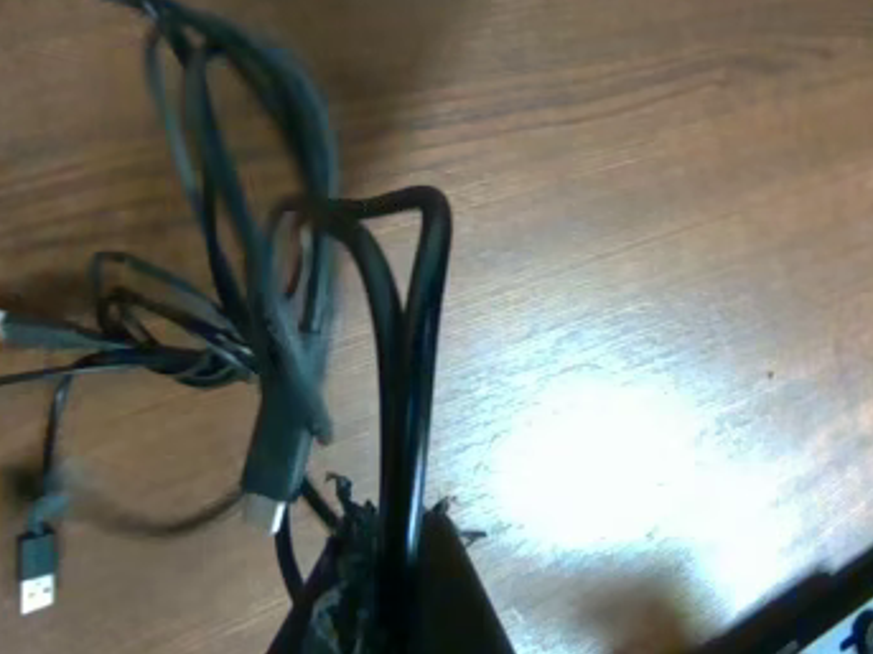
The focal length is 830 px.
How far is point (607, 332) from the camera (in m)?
0.439
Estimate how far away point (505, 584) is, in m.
0.410
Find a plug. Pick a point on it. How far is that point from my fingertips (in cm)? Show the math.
Where the fingertips would meet: pixel (403, 555), depth: about 9.5 cm
Plug: pixel (39, 543), depth: about 31.6 cm
Ahead = object depth - fingertip depth = 31.6 - 9.5 = 22.1 cm
Right of the fingertips: about -14.2 cm
Down from the fingertips: about 7.4 cm
Distance = sqrt(ahead^2 + right^2 + down^2) = sqrt(22.1^2 + (-14.2)^2 + 7.4^2) = 27.3 cm
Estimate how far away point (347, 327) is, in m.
0.375
